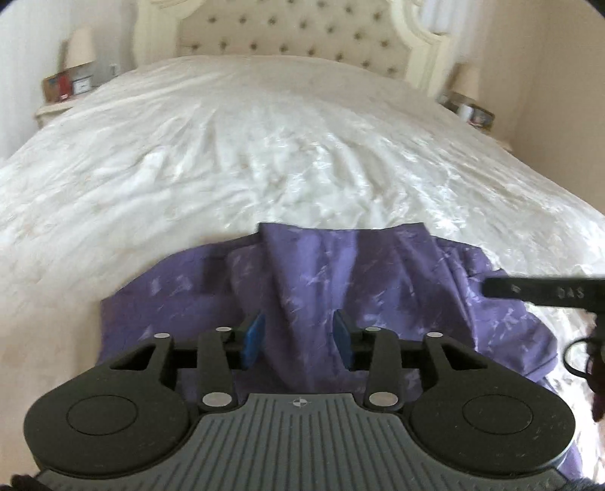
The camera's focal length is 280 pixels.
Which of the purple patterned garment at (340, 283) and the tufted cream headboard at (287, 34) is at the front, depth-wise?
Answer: The purple patterned garment is the nearer one.
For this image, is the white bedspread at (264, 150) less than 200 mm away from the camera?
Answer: no
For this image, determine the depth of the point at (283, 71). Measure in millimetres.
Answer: 944 mm.
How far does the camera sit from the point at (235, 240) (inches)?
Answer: Depth: 11.4 in.
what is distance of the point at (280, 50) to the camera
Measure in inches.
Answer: Roughly 40.8 in.
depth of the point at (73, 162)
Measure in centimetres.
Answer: Estimated at 34.5 cm.
